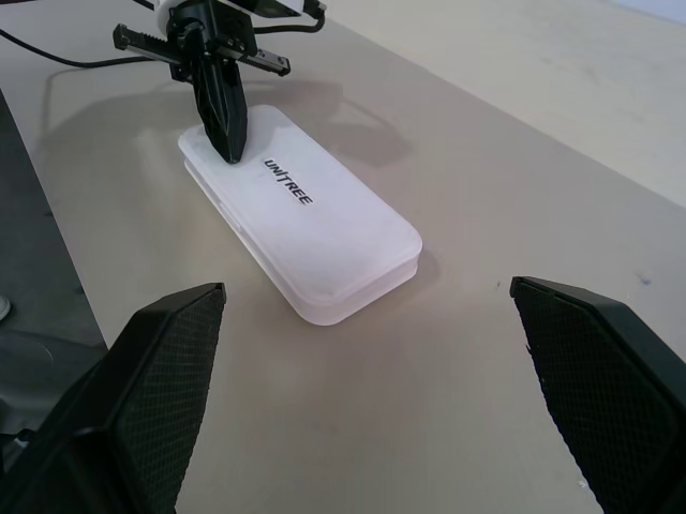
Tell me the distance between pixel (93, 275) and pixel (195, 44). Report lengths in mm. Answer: 171 millimeters
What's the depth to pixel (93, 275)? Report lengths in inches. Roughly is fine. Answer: 10 inches
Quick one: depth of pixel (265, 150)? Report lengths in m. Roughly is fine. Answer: 0.32 meters
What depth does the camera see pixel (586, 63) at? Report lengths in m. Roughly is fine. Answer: 0.48 meters
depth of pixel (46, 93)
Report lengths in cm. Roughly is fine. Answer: 40 centimeters
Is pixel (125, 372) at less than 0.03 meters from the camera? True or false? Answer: false
